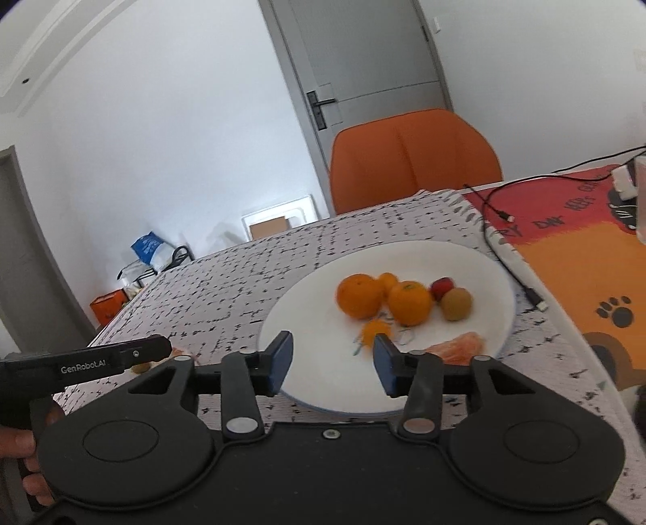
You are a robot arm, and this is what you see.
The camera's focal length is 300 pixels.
Which is the far one, pixel 342,67 or pixel 402,362? pixel 342,67
Any idea how far pixel 402,362 is from pixel 188,307? roughly 15.6 inches
Which of these two is further from the camera: pixel 188,307, pixel 409,283? pixel 188,307
Range to pixel 280,237? roughly 22.1 inches
Determine whether pixel 207,374 is positioned at a distance of less than 2 inches from the camera. no
Estimate the distance from the camera to pixel 180,113. roughly 60.0 inches
Please give distance of pixel 180,113 from pixel 342,67. roughly 40.2 inches
